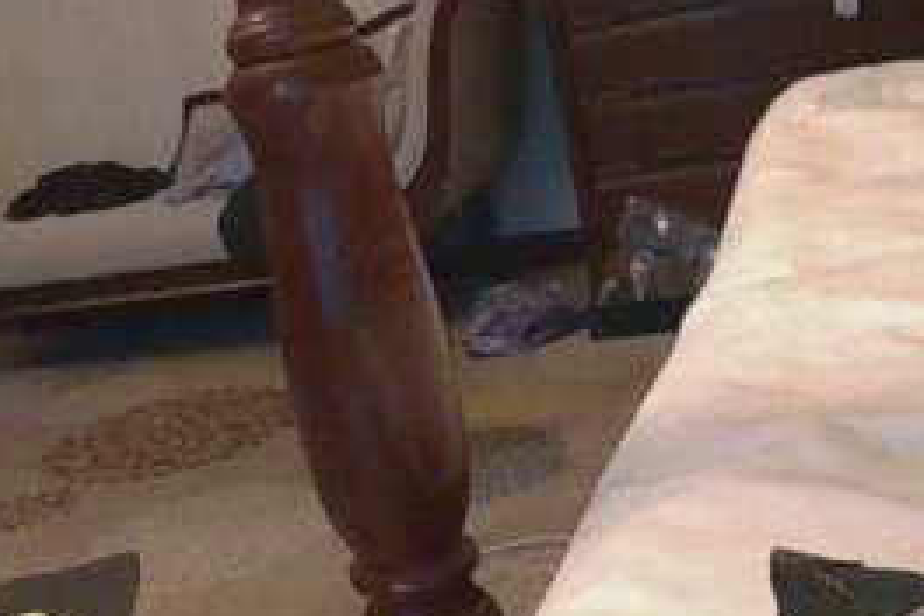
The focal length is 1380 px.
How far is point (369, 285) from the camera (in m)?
0.78
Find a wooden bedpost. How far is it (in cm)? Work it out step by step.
Pixel: (309, 106)
Edges: (228, 60), (357, 29)
Apparent size = √((357 − 228)² + (60 − 29)²) = 133 px
Physical size ≈ 7.3 cm
Distance = focal length × physical size ÷ apparent size = 1380 × 7.3 ÷ 133 = 75.7 cm
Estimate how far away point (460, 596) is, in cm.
81.1
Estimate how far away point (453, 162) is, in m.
3.20
